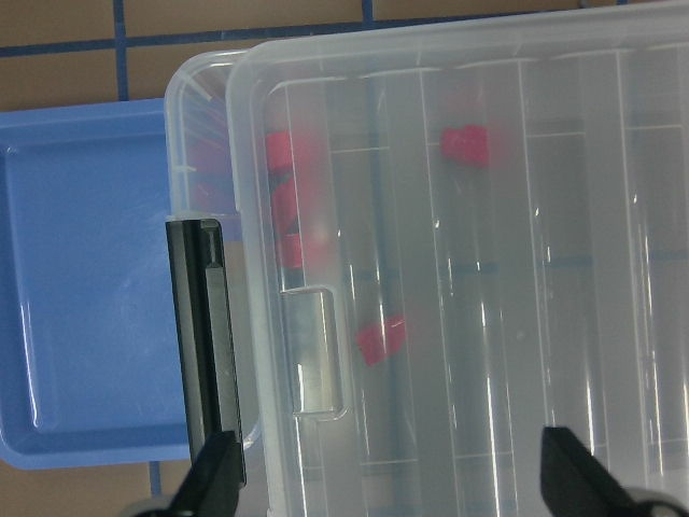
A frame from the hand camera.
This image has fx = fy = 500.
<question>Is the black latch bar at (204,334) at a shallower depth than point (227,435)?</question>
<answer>no</answer>
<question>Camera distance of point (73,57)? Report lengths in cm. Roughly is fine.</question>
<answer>48 cm</answer>
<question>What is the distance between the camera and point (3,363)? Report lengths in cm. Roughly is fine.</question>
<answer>46 cm</answer>
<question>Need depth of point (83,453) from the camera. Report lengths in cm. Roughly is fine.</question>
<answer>47 cm</answer>
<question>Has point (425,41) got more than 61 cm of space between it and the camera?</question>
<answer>no</answer>
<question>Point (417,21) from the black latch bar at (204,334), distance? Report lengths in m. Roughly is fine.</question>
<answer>0.36 m</answer>
